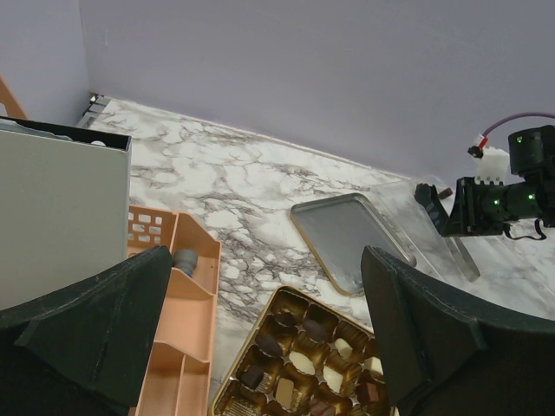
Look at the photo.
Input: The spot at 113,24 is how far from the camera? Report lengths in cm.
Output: Somewhere near 59.7 centimetres.
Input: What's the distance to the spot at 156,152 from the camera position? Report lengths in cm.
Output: Roughly 61.1 centimetres.
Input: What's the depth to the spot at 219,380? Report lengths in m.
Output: About 0.389 metres.
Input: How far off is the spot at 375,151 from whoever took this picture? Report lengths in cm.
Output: Somewhere near 77.2 centimetres.
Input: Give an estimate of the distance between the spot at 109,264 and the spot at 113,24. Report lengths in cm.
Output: approx 57.4 centimetres
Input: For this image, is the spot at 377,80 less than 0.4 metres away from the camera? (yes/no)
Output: no
